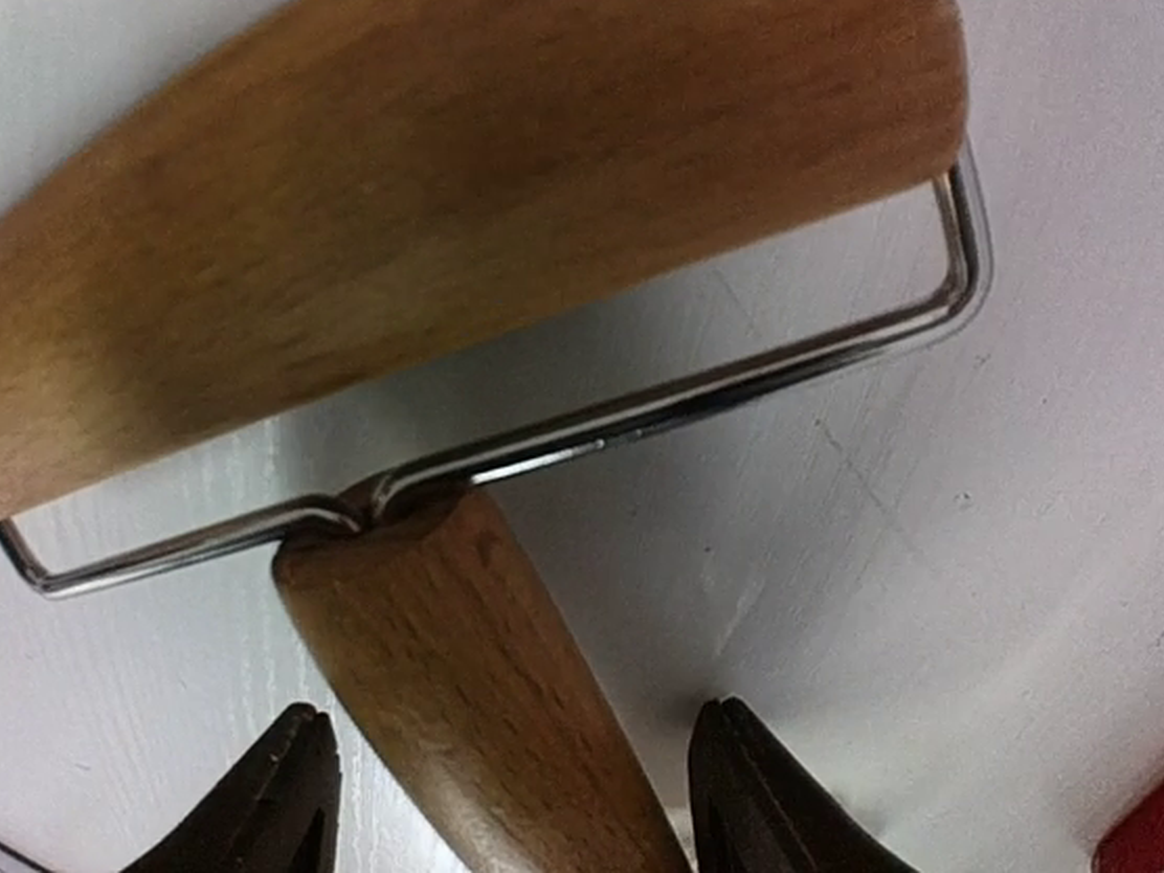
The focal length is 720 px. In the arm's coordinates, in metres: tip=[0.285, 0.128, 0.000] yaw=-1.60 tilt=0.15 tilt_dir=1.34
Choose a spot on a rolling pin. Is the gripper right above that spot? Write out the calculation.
Rolling pin: at (612, 76)
Where the gripper would land: (541, 703)
Gap right in the image ≈ 0.007 m
Gap up in the image ≈ 0.085 m
Image right, in the arm's axes = (cos(yaw), sin(yaw)) = (cos(-1.60), sin(-1.60)) = (-0.029, -1.000)
Image up, in the arm's axes = (-sin(yaw), cos(yaw)) = (1.000, -0.029)
Move = gap right × image right + gap up × image up = 0.007 × (-0.029, -1.000) + 0.085 × (1.000, -0.029) = (0.085, -0.009) m
New position = tip + move = (0.285, 0.128) + (0.085, -0.009) = (0.370, 0.119) m
Length of the move = √(0.085² + (-0.009)²) = 0.085 m
Lined up (within 0.02 m)? 0.085 ≥ 0.02, so no
